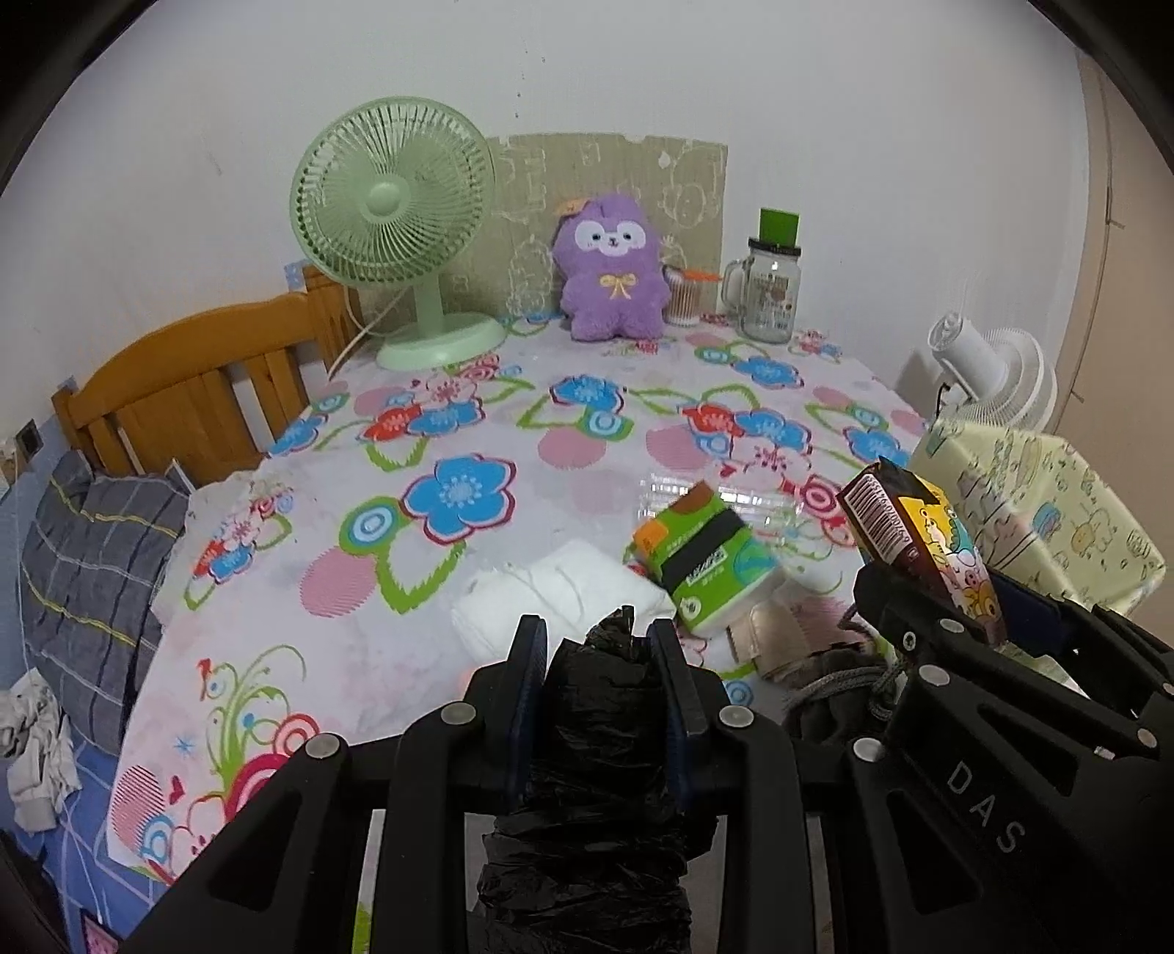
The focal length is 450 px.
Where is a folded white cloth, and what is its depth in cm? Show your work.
Location: (558, 595)
Opposite edges: (453, 624), (644, 577)
Size in the image = sqrt((644 - 453)^2 + (624 - 577)^2) = 197 px
Actual size ≈ 9.3 cm
Distance from the camera = focal length * actual size / size in the image = 450 * 9.3 / 197 = 21.2 cm
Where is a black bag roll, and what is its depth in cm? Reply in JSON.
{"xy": [599, 734], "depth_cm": 9.3}
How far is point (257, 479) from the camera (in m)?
0.328
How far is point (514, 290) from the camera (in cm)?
60.9
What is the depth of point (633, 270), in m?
0.497
